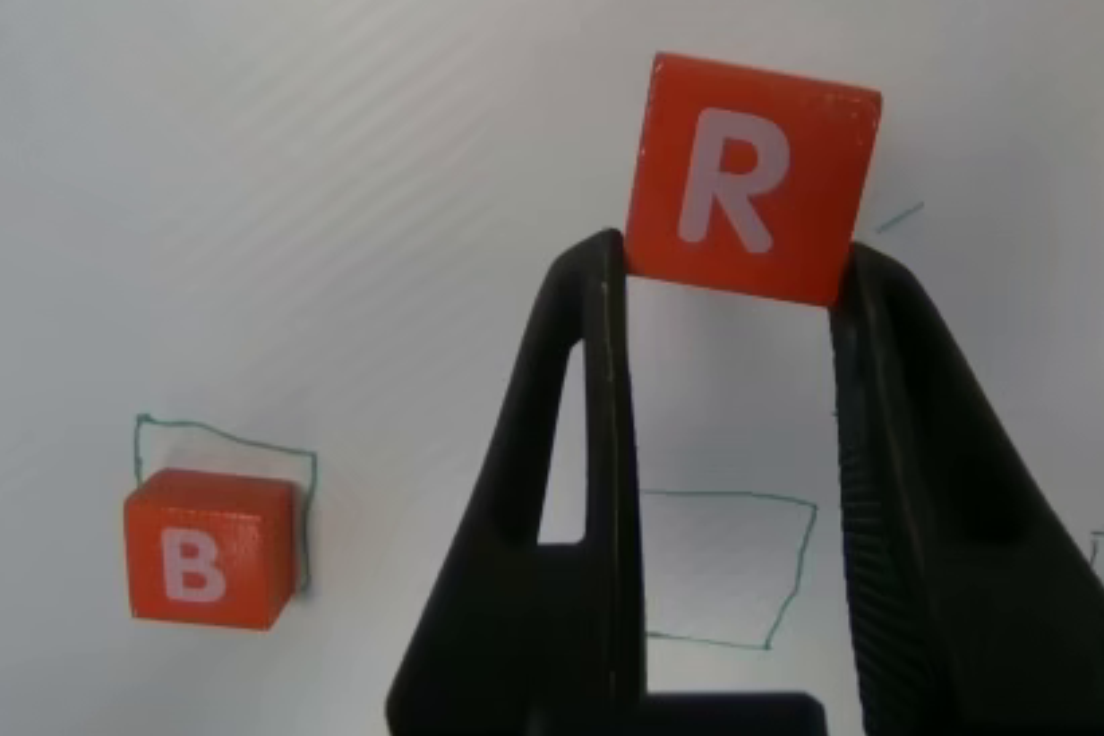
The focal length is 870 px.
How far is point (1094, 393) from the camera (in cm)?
18.6
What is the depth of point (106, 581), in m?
0.199
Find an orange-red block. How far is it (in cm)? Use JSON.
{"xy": [210, 522], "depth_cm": 17.8}
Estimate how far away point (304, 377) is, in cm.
18.4
